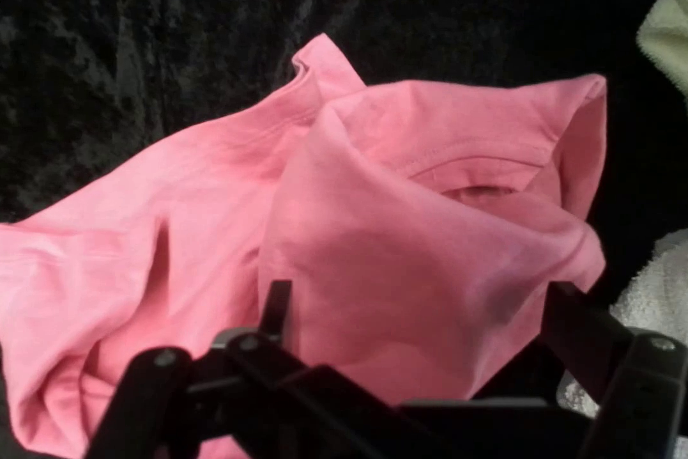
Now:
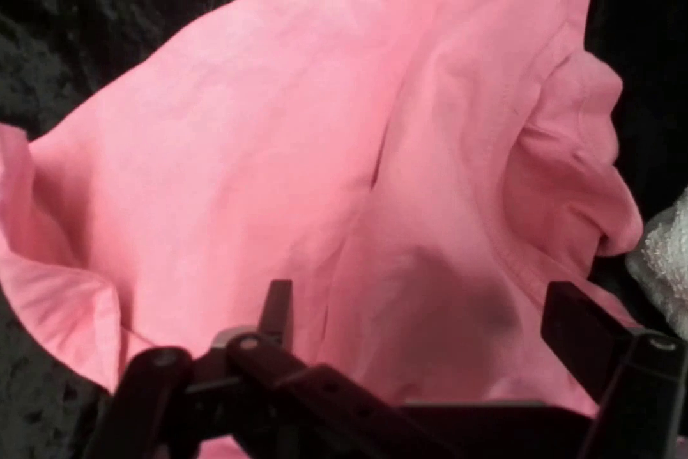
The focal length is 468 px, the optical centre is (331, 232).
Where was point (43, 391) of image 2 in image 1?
out of view
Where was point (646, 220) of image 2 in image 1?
hidden
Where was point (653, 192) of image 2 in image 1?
hidden
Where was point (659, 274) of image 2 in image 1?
hidden
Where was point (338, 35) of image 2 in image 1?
[260, 220]
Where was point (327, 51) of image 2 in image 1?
[251, 236]
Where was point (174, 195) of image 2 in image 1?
hidden
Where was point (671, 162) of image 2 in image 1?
hidden
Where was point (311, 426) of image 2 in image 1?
on the gripper
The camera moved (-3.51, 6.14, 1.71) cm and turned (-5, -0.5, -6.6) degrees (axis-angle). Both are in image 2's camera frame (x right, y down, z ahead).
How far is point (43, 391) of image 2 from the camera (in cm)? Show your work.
In image 1: out of view, so can't triangulate
Depth by eye: about 22.9 cm
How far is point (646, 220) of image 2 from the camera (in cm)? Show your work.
In image 1: hidden, so can't triangulate
Depth by eye: about 22.6 cm
